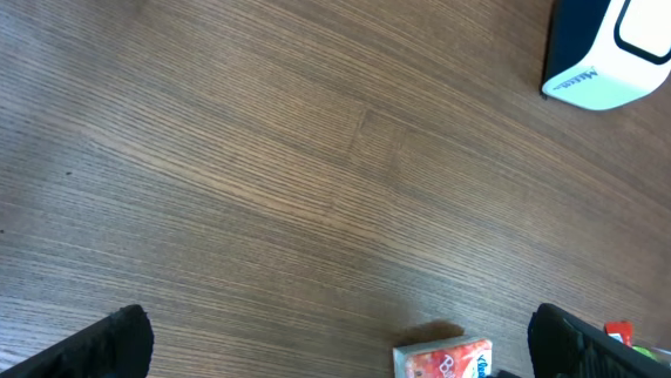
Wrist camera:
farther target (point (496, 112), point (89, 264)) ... point (496, 112)
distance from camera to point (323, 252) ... 27.6 centimeters
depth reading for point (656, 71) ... 30.7 centimeters
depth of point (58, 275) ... 22.4 centimeters
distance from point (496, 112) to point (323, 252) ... 19.7 centimeters
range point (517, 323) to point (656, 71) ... 24.2 centimeters
